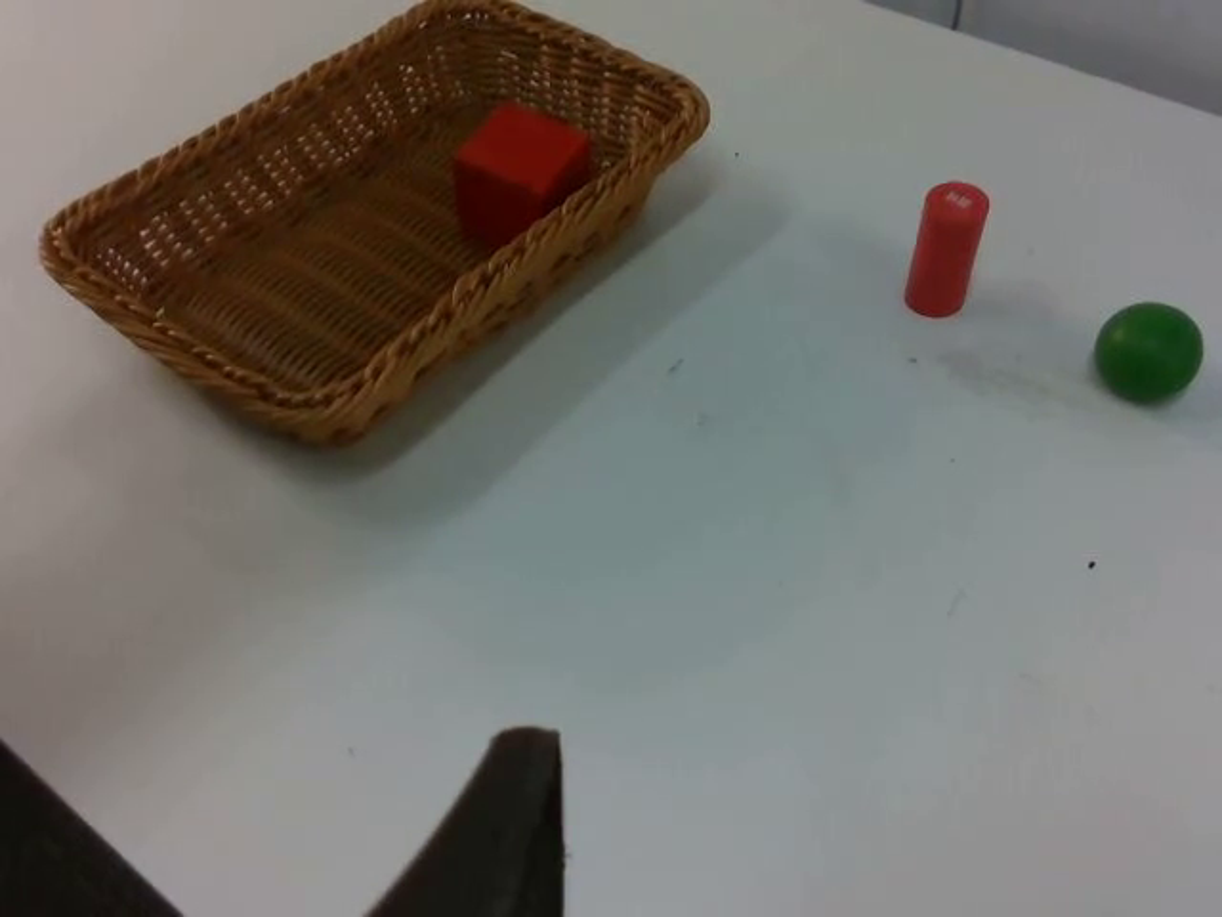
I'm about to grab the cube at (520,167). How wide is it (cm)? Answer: about 7.1 cm
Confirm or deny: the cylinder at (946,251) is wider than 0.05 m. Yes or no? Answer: no
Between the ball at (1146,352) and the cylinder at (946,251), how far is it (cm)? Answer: about 9.9 cm
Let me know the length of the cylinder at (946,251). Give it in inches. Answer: about 2.6 in
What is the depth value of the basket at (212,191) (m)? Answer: about 0.583 m
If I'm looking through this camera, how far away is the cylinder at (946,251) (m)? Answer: about 0.546 m
